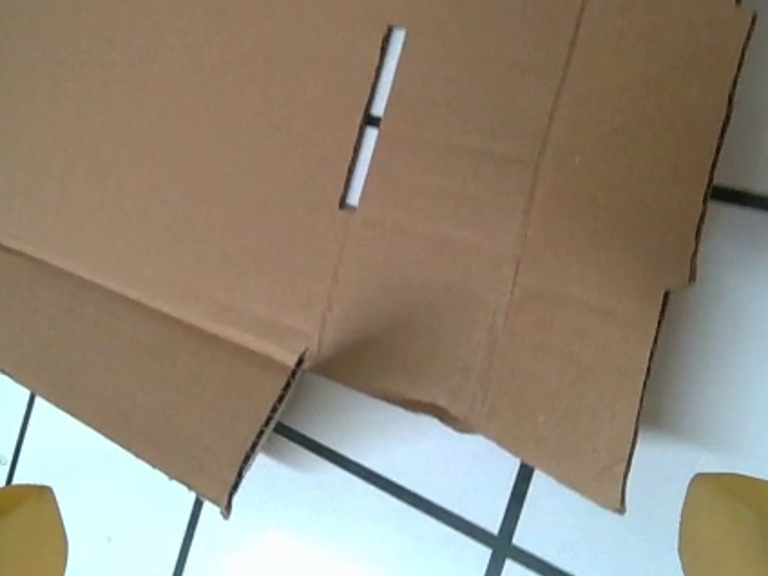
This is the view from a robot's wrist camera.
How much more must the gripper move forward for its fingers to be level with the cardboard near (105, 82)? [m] 0.225 meters
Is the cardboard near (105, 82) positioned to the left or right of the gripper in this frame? left
